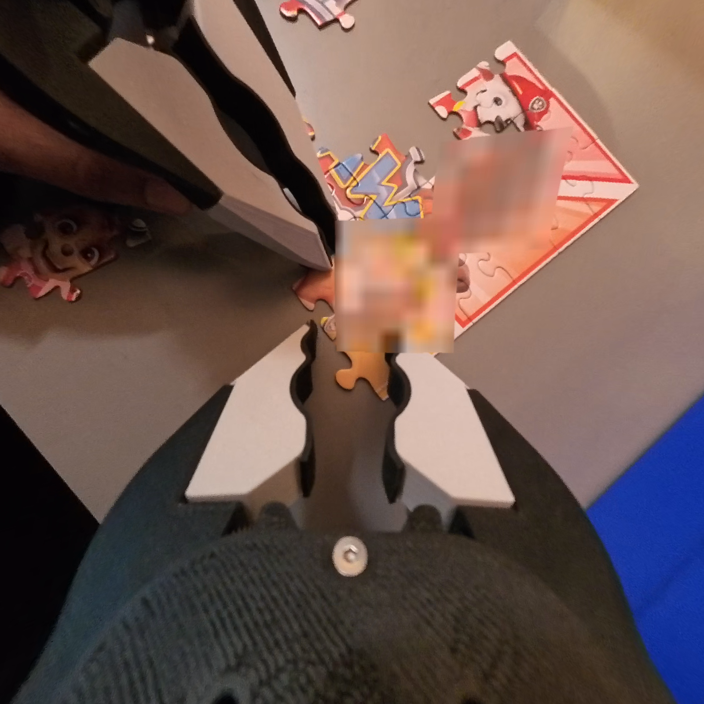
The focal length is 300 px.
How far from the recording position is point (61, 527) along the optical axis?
189mm

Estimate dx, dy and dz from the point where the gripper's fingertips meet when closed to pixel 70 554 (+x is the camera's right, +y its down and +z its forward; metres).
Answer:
(-0.187, 0.149, 0.043)

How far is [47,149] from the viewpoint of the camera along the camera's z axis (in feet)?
0.323

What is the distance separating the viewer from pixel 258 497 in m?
0.064

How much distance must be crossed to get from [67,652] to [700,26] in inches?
15.45

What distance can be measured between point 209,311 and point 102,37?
10.0cm

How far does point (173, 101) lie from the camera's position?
91mm

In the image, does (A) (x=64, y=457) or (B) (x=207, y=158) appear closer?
(B) (x=207, y=158)

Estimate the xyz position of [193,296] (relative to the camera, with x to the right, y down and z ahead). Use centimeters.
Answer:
(-8.4, -3.0, 15.7)

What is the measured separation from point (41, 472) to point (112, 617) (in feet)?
0.636

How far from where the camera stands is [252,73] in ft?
0.359

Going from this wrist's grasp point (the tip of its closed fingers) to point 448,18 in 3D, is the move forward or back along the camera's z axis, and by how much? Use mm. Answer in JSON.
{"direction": "forward", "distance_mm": 28}

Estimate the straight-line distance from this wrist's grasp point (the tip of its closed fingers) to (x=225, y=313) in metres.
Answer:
0.068

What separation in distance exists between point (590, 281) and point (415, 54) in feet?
0.558

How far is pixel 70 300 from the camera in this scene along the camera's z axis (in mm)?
152

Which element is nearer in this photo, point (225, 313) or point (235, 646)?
point (235, 646)

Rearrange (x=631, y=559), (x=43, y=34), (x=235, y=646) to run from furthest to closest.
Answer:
(x=631, y=559)
(x=43, y=34)
(x=235, y=646)

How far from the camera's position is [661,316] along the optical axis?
0.169m

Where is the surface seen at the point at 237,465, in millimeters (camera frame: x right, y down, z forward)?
(-27, 27, 69)

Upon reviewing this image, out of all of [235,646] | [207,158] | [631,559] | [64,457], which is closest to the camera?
[235,646]

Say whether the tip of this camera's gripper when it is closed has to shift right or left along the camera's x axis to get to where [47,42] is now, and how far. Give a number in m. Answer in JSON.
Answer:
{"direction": "left", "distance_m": 0.073}

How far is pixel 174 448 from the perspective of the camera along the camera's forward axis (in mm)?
73

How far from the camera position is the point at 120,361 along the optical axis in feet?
0.498

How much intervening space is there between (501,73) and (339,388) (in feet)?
0.698

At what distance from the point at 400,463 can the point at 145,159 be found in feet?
0.364

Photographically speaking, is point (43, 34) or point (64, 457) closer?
point (43, 34)

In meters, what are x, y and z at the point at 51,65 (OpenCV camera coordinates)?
(-0.072, -0.069, 0.071)
